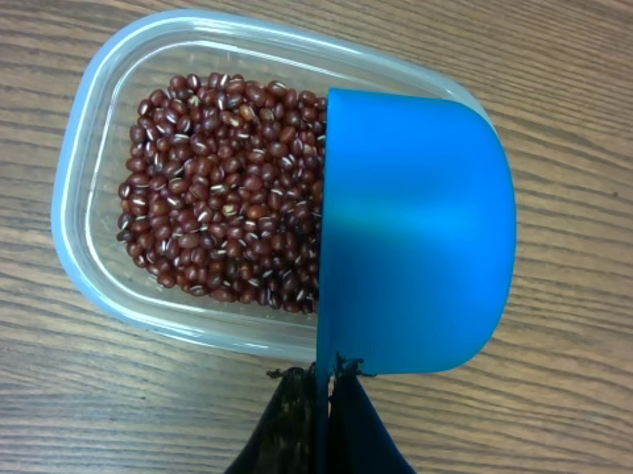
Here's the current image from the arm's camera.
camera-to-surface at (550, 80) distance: 0.246 metres.
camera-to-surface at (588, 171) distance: 0.248 metres.
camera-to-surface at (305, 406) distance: 0.073 metres.
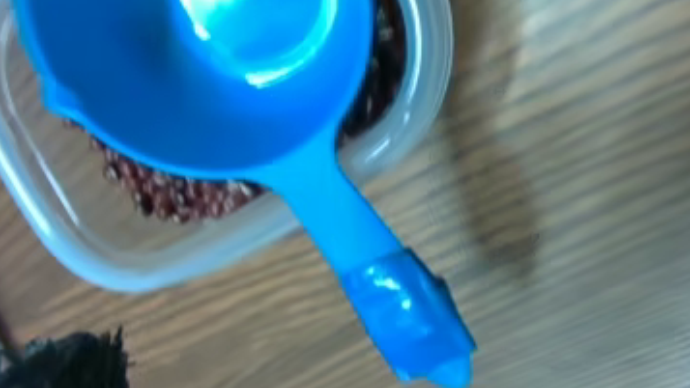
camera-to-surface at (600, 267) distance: 0.222 metres.
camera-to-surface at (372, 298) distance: 0.167 metres.
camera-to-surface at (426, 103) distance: 0.159 metres.
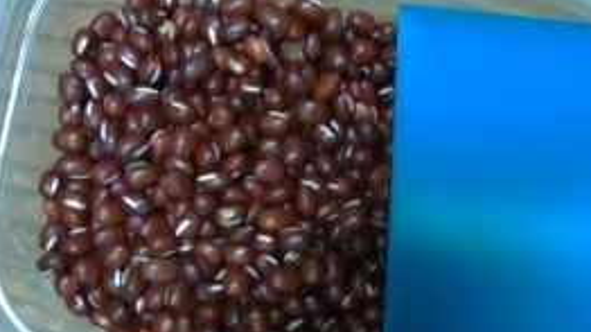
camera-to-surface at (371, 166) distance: 0.181 metres.
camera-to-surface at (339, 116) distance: 0.181 metres.
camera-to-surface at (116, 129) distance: 0.178 metres.
